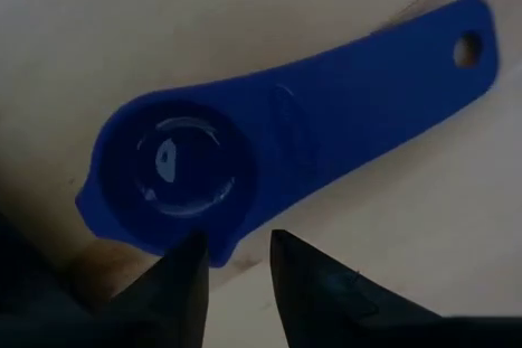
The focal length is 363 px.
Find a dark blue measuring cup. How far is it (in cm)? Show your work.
Location: (186, 176)
Endpoints: (80, 212), (488, 88)
Apparent size = sqrt((488 - 80)^2 + (212 - 88)^2) = 426 px
Real size: about 13.3 cm
Depth = focal length * real size / apparent size = 363 * 13.3 / 426 = 11.3 cm
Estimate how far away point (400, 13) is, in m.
0.107
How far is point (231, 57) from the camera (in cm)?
11.7
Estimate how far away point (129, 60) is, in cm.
12.1
